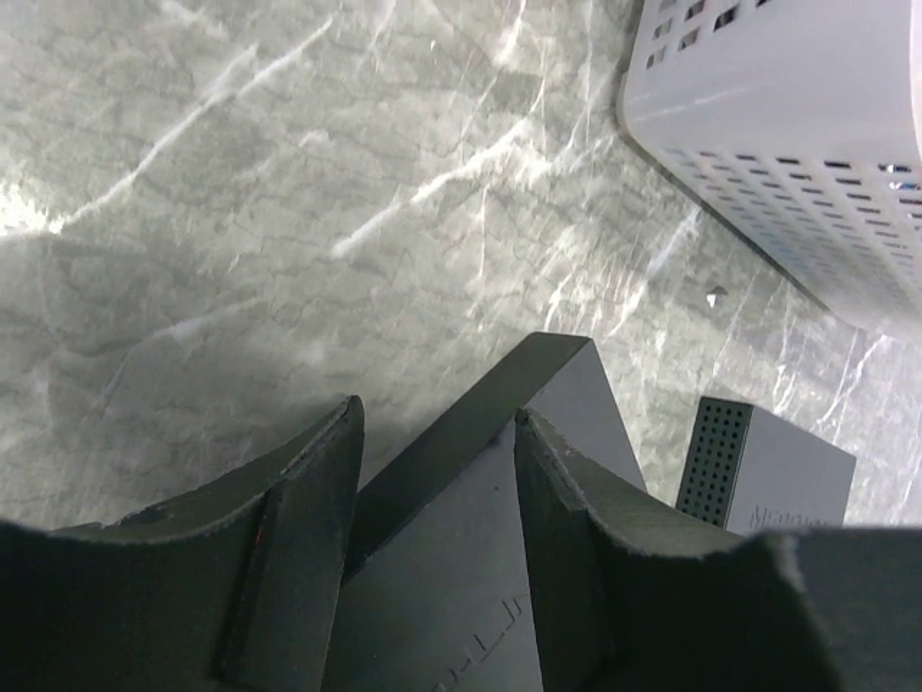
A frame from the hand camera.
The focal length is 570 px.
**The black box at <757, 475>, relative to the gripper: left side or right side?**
right

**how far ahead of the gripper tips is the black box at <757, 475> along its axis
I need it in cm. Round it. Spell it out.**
four centimetres

